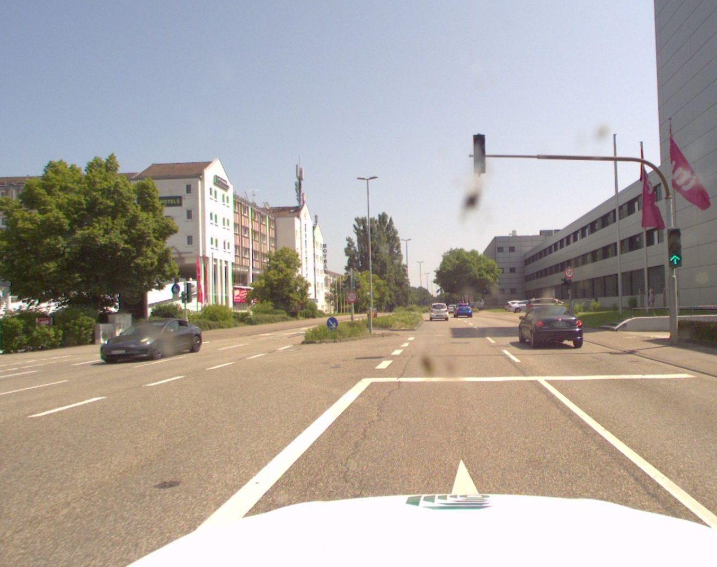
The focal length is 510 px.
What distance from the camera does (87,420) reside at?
312 inches

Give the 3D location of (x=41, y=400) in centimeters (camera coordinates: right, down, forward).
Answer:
(-591, 224, 1092)

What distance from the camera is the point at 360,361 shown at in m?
13.9

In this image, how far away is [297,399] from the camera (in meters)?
8.50

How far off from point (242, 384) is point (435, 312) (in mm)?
34299

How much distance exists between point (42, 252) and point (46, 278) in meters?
1.30

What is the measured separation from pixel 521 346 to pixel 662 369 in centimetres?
702

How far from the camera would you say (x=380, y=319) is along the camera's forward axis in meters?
34.0

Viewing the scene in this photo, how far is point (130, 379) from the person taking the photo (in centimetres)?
1362

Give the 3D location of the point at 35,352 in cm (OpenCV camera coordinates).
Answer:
(-1551, 346, 2823)

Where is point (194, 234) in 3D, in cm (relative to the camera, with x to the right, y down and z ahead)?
(-1762, -531, 6128)

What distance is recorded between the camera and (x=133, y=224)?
31.0m

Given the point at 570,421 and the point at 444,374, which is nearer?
the point at 570,421

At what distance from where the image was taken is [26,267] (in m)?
29.8

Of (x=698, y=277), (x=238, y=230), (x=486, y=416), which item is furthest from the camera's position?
(x=238, y=230)

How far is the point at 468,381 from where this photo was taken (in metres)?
9.70

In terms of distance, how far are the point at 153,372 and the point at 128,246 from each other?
55.4 ft

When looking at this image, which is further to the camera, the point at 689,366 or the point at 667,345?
the point at 667,345

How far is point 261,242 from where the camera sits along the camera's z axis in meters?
81.2

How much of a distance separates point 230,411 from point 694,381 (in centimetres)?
799

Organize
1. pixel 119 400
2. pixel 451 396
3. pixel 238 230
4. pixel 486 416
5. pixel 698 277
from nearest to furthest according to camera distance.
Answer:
pixel 486 416, pixel 451 396, pixel 119 400, pixel 698 277, pixel 238 230

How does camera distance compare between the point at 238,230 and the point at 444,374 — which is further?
the point at 238,230

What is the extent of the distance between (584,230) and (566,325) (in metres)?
50.9
